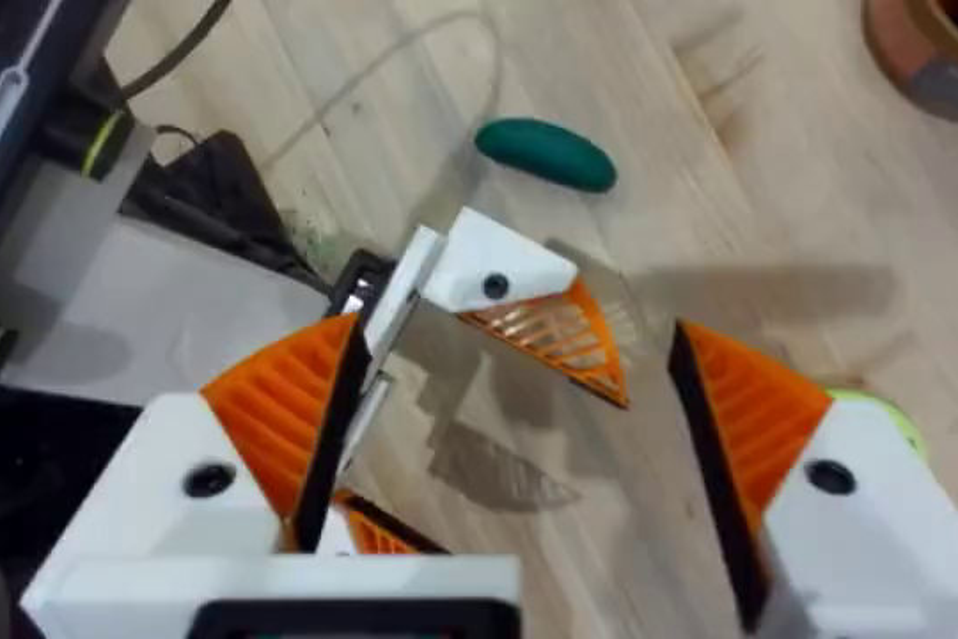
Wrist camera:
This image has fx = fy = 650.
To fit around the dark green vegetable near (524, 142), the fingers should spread 3.1 centimetres.
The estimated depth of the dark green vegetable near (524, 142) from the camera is 39.2 centimetres.
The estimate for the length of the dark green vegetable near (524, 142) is 8.8 centimetres.
